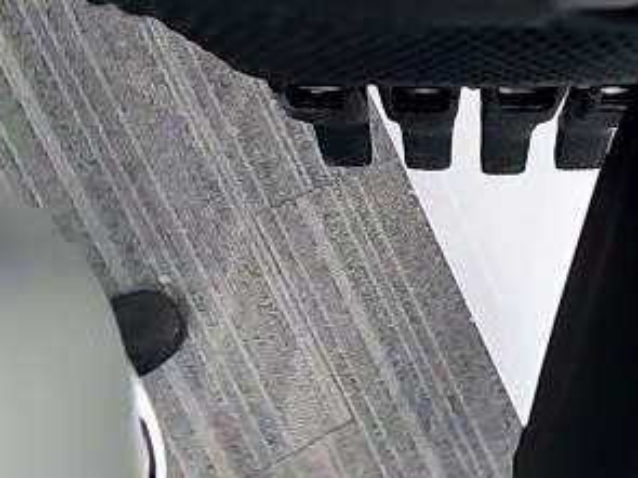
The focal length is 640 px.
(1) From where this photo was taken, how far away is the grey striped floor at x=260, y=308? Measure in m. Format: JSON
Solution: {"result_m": 0.601}
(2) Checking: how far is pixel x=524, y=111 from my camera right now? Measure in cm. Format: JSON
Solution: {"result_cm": 12.2}
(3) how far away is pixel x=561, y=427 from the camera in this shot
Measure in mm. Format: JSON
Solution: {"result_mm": 52}
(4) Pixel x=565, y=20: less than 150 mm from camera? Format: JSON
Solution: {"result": true}
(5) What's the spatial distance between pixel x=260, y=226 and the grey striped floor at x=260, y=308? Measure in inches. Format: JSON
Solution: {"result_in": 2.9}
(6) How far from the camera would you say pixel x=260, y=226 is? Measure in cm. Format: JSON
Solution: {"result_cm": 60.7}
